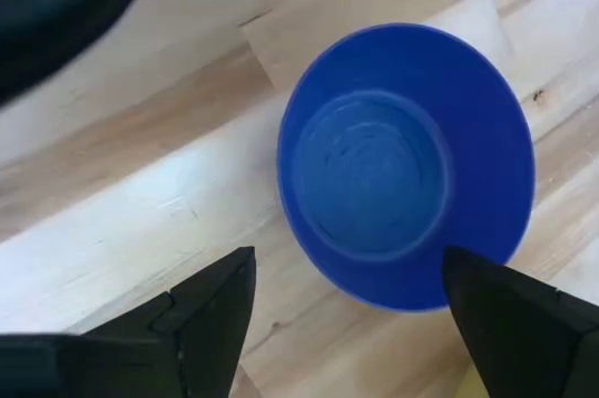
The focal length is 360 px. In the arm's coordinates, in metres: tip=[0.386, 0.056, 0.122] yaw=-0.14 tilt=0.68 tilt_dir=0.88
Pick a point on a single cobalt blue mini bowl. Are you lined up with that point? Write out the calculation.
Single cobalt blue mini bowl: pixel (408, 165)
Where the gripper would land if lowered vertically: (311, 268)
Gap right in the image ≈ 0.066 m
Gap up in the image ≈ 0.057 m
Image right, in the arm's axes = (cos(yaw), sin(yaw)) = (cos(-0.14), sin(-0.14)) = (0.990, -0.140)
Image up, in the arm's axes = (-sin(yaw), cos(yaw)) = (0.140, 0.990)
Move = gap right × image right + gap up × image up = 0.066 × (0.990, -0.140) + 0.057 × (0.140, 0.990) = (0.073, 0.047) m
New position = tip + move = (0.386, 0.056) + (0.073, 0.047) = (0.459, 0.103) m
Distance to move = √(0.073² + 0.047²) = 0.087 m
Lined up (within 0.02 m)? 0.087 ≥ 0.02, so no
